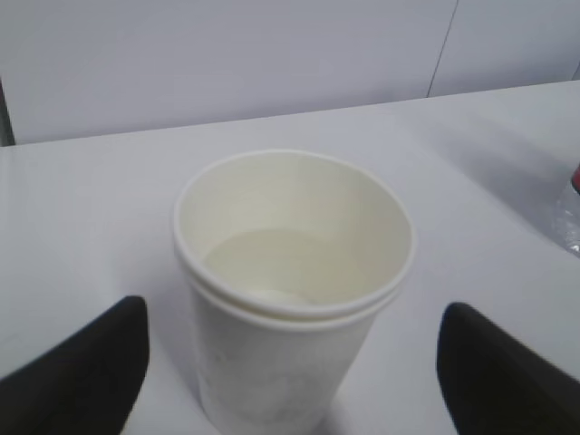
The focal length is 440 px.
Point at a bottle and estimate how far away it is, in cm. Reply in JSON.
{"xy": [566, 217], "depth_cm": 28.9}
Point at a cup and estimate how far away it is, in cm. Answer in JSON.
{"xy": [294, 244], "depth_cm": 17.5}
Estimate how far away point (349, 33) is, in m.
0.393
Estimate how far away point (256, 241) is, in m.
0.171
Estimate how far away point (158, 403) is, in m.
0.161
